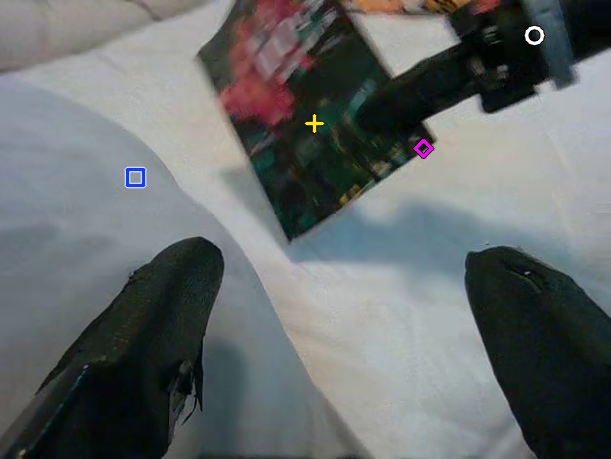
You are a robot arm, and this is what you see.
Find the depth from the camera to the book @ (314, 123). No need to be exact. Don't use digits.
Thirty centimetres
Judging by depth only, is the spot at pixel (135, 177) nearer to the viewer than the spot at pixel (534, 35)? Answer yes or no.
No
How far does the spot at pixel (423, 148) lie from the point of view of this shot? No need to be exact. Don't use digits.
Twenty-six centimetres
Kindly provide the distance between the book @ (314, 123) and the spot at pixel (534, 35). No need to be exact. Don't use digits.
Sixteen centimetres
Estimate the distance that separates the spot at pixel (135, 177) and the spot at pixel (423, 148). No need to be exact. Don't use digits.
Eighteen centimetres
